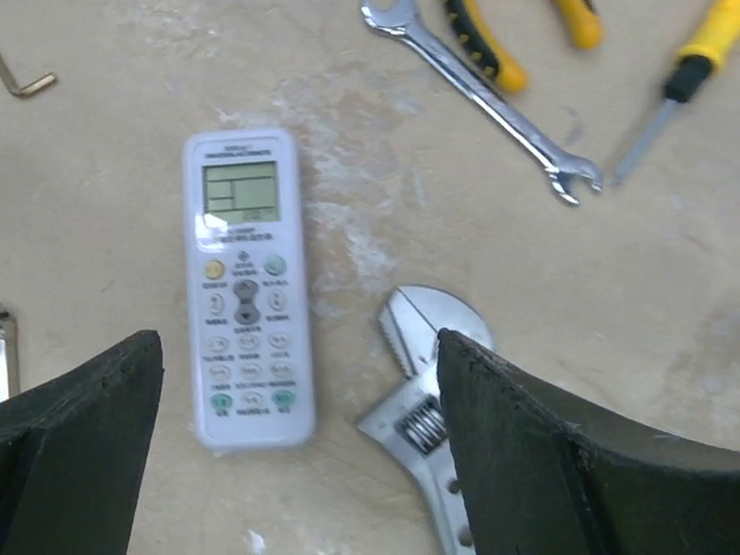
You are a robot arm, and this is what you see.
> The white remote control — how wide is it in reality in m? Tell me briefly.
It's about 0.048 m across.
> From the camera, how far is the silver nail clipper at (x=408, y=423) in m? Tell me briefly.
I'd say 0.235 m.
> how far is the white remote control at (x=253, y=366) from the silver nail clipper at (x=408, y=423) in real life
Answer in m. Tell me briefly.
My estimate is 0.068 m.
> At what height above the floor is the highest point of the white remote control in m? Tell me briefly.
Its top is 0.023 m up.
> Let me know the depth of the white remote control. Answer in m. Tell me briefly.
Depth: 0.230 m.
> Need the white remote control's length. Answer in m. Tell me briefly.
Approximately 0.129 m.
